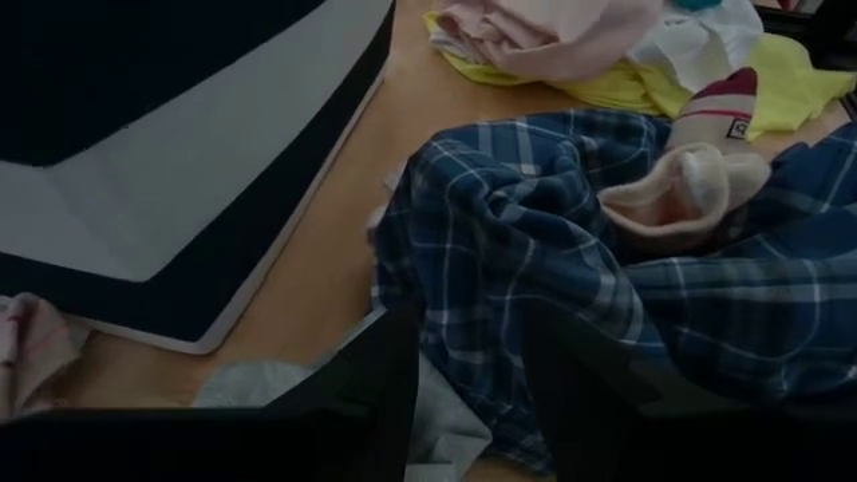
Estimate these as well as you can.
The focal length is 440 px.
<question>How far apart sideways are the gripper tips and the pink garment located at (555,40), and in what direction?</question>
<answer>It comes to 9.9 cm to the right.</answer>
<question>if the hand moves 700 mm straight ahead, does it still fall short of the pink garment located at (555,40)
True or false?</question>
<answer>False</answer>
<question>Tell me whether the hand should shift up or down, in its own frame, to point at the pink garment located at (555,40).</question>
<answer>The gripper should go up.</answer>
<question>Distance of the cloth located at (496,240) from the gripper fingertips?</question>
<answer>My estimate: 3.8 cm.</answer>
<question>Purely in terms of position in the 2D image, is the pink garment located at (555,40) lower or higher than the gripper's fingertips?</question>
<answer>In the 2D image, the pink garment located at (555,40) appears higher than the gripper's fingertips.</answer>
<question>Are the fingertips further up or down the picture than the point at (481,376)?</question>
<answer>In the picture, the fingertips appear further up.</answer>
